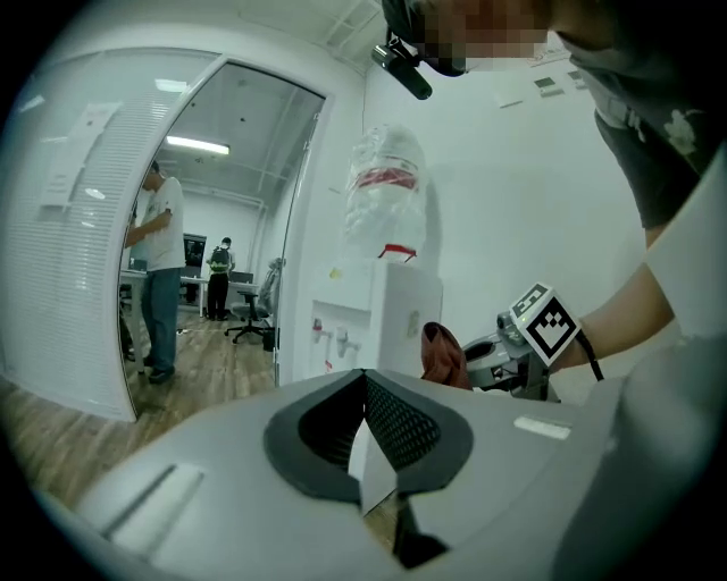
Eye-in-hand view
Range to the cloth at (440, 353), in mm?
That's 194 mm.
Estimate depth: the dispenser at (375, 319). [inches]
13.4 in from the camera.
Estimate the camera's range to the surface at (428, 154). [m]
It's roughly 0.579 m from the lens.
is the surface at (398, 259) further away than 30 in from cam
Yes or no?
no
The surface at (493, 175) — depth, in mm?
Estimated at 397 mm.
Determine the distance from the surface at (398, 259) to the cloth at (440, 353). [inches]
Somewhere around 11.7 in.
